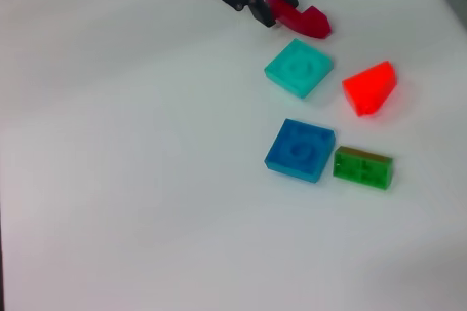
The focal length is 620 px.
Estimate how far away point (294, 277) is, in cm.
32.4
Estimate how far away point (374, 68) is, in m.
0.377
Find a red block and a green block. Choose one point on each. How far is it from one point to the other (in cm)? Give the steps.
Red block: pixel (367, 89), depth ~ 36.9 cm
Green block: pixel (356, 165), depth ~ 34.4 cm
Difference in the image plane ~ 4.2 cm
Depth difference = 36.9 - 34.4 = 2.5 cm
Straight-line distance = sqrt(difference in the image plane**2 + depth difference**2) = sqrt(4.2**2 + 2.5**2) = 4.9 cm
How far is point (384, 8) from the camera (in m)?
0.425
